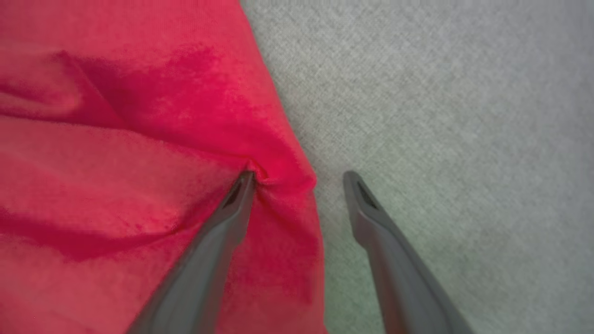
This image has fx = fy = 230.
Prompt: Say the depth of the garment seen at (138, 163). I need it in m. Use a full sentence.
Response: The garment seen at (138, 163) appears at a camera distance of 0.085 m.

Prompt: whats closer to the camera the grey cushion seen at (464, 116) or the surface at (222, 64)
Use a full sentence.
Response: Between the grey cushion seen at (464, 116) and the surface at (222, 64), the lens is nearest to the surface at (222, 64).

Prompt: Measure the garment seen at (138, 163) to the grey cushion seen at (464, 116), straight line. I need it in m. Use a full sentence.
Response: The actual distance between the garment seen at (138, 163) and the grey cushion seen at (464, 116) is close to 0.145 m.

